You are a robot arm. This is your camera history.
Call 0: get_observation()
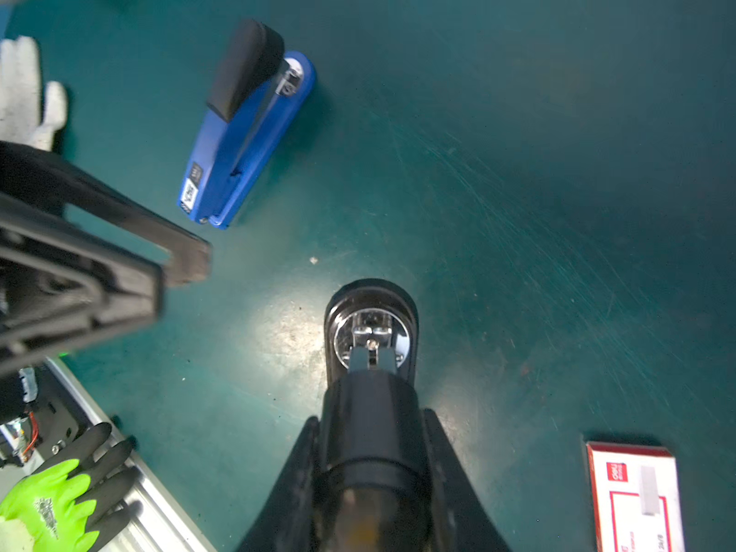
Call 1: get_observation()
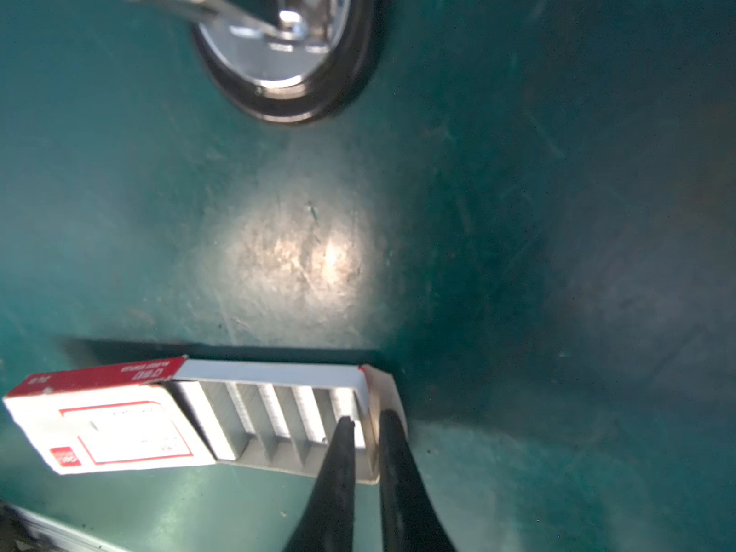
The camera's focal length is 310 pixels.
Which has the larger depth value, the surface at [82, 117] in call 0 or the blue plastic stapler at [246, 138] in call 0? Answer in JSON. {"result": "surface at [82, 117] in call 0"}
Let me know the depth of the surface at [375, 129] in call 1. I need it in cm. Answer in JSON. {"result_cm": 6.2}
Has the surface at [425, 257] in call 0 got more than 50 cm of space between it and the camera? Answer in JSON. {"result": false}
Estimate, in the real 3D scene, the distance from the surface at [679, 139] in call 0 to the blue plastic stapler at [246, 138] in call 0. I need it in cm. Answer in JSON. {"result_cm": 27.9}
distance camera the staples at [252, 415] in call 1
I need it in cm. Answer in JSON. {"result_cm": 10.0}
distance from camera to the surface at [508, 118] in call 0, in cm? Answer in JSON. {"result_cm": 20.2}
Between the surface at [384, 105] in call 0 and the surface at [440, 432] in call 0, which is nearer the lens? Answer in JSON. {"result": "surface at [440, 432] in call 0"}
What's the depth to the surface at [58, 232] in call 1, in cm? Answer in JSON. {"result_cm": 9.5}
